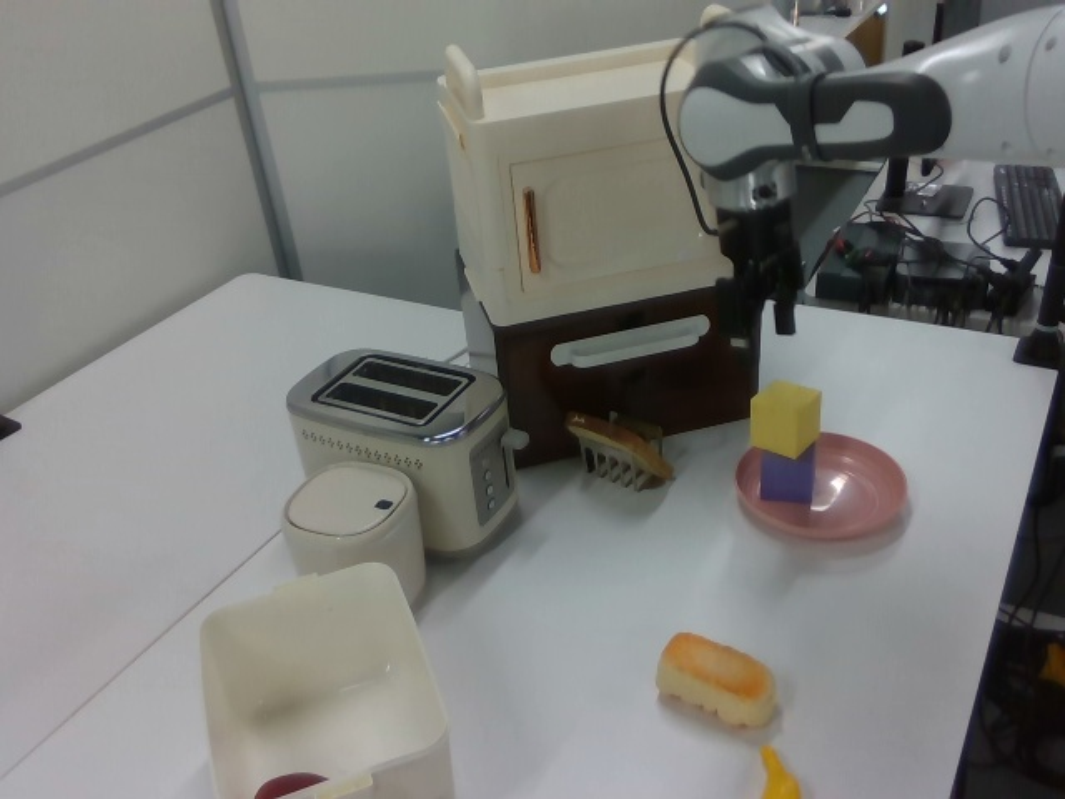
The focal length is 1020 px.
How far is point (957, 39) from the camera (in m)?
0.726
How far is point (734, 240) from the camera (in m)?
1.019
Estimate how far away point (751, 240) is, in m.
1.010
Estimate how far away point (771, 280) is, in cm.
103.8
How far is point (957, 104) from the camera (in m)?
0.710
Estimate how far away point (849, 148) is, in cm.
77.3
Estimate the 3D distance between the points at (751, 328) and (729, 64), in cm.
28.4
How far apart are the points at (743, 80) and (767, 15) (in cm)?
14.3
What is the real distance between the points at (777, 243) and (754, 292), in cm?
5.4
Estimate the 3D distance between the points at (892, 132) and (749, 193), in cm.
25.0
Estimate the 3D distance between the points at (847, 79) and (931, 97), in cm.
7.1
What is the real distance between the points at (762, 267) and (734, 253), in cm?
3.6
